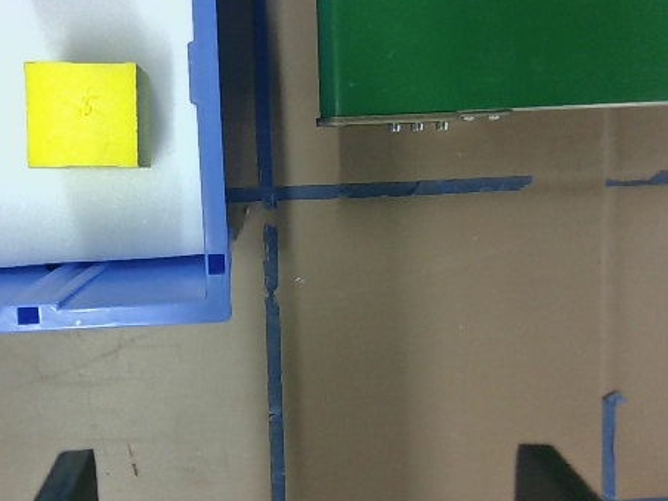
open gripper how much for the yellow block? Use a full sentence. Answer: The width of the yellow block is 61 mm.
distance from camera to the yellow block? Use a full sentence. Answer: In camera coordinates, the yellow block has a depth of 388 mm.
